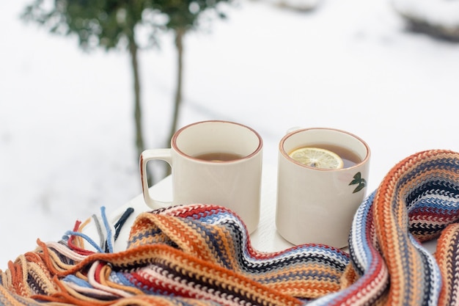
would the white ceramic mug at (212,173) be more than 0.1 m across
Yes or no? No
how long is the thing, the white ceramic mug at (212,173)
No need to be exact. Approximately 0.11 m
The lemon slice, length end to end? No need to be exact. Approximately 0.05 m
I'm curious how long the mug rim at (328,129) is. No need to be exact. Approximately 0.09 m
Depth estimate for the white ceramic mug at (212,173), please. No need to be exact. Approximately 0.73 m
